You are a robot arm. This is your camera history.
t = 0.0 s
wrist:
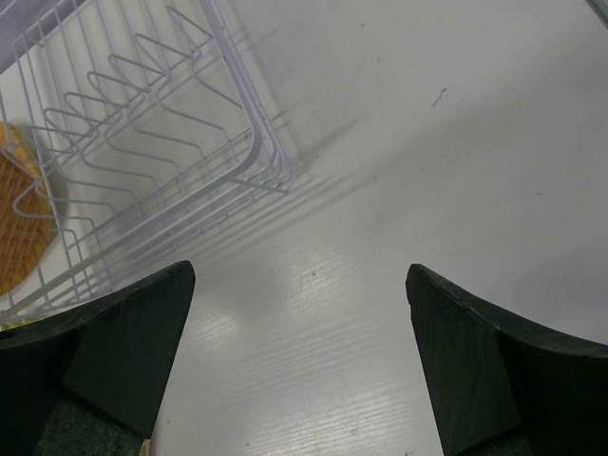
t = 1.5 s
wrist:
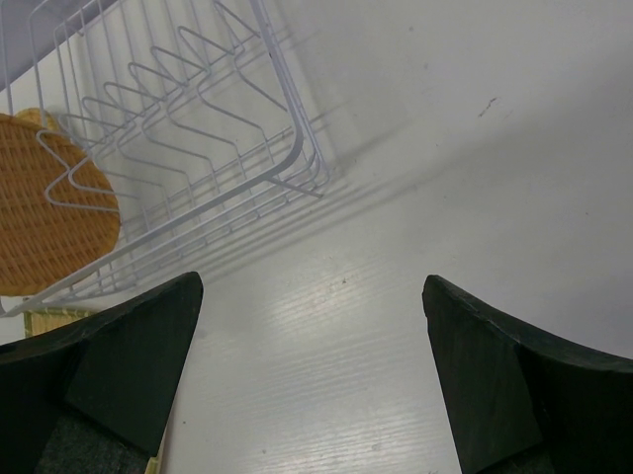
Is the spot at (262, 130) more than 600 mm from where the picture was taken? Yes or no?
no

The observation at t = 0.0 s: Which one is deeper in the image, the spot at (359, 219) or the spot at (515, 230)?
the spot at (359, 219)

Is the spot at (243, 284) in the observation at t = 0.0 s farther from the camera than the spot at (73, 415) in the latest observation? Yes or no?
yes

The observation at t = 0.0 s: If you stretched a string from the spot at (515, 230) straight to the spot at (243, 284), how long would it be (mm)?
around 231 mm

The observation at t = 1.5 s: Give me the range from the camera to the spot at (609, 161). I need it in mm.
around 267 mm

